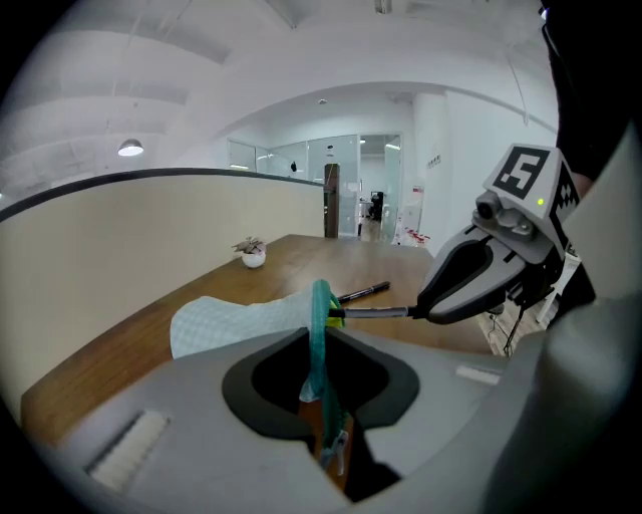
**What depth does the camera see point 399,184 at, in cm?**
288.0 centimetres

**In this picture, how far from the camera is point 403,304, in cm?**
23.8 centimetres

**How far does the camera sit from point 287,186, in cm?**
67.0 centimetres

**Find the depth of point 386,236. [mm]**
3414 millimetres

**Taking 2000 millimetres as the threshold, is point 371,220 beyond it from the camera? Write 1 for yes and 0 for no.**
1

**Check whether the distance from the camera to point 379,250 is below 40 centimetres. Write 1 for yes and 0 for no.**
0

